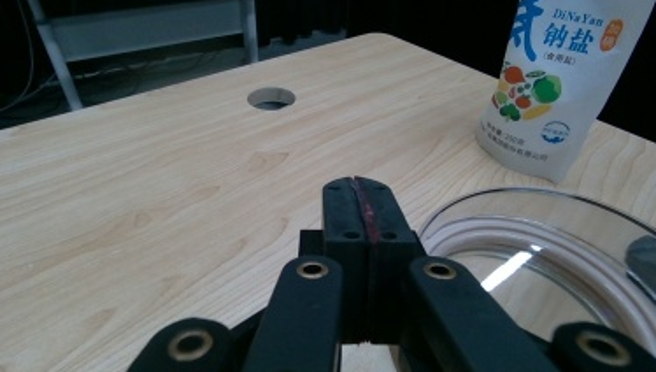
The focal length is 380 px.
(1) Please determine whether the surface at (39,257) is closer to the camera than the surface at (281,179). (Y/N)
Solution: Y
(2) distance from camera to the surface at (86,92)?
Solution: Its depth is about 1.565 m.
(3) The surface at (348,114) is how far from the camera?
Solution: The depth is 0.377 m.
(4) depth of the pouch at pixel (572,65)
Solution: Looks like 0.266 m.
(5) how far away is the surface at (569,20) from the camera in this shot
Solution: 0.257 m, roughly.
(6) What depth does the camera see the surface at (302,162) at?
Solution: It's about 0.314 m away.
